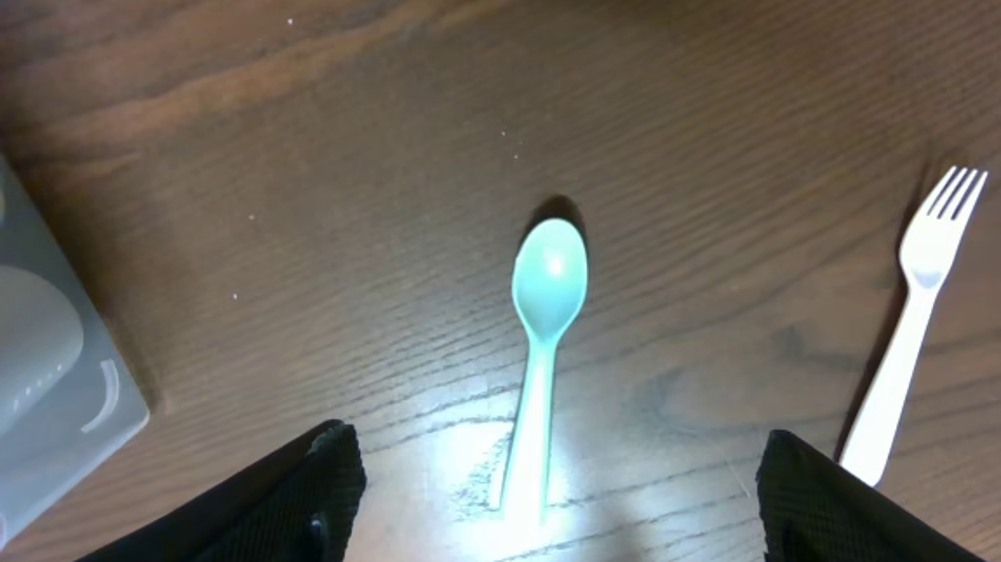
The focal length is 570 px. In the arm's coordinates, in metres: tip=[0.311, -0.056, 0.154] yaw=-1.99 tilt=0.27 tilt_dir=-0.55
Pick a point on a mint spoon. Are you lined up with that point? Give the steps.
Mint spoon: at (544, 331)
Going straight down, the gripper lands at: (541, 288)
Error right in the picture ~ 0.001 m
Error up in the picture ~ -0.019 m
Picture right, in the arm's axes = (cos(yaw), sin(yaw)) = (cos(-1.99), sin(-1.99)) = (-0.407, -0.913)
Picture up, in the arm's axes = (-sin(yaw), cos(yaw)) = (0.913, -0.407)
Move = error right * picture right + error up * picture up = 0.001 * (-0.407, -0.913) + (-0.019) * (0.913, -0.407) = (-0.018, 0.007) m
Goal = tip + move = (0.311, -0.056) + (-0.018, 0.007) = (0.293, -0.049) m
Distance to move = sqrt((-0.018)**2 + 0.007**2) = 0.019 m
Lined up (within 0.02 m)? 0.019 < 0.02, so yes
